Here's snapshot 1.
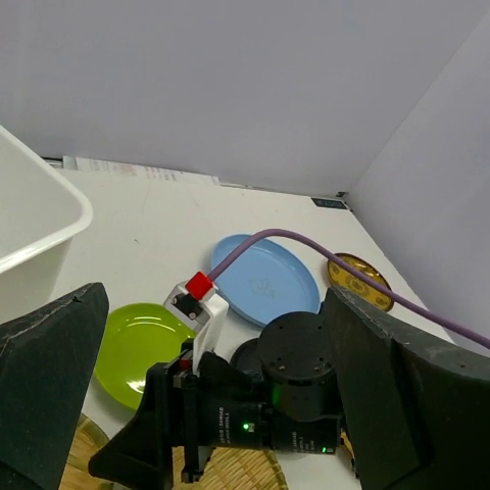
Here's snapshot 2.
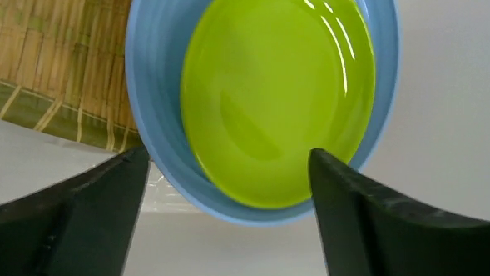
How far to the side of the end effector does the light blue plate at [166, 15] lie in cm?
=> 3.2 to the left
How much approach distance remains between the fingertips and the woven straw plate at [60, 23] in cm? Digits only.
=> 5.5
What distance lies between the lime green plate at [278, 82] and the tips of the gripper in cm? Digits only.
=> 7.3
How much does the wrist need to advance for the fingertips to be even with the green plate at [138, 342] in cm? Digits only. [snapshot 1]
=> 14.4
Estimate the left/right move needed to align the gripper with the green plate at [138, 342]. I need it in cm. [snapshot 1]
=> 10.8 to the left
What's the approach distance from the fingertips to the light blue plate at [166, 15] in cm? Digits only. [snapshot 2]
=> 6.4
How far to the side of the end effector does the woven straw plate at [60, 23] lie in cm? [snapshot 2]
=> 8.3 to the left
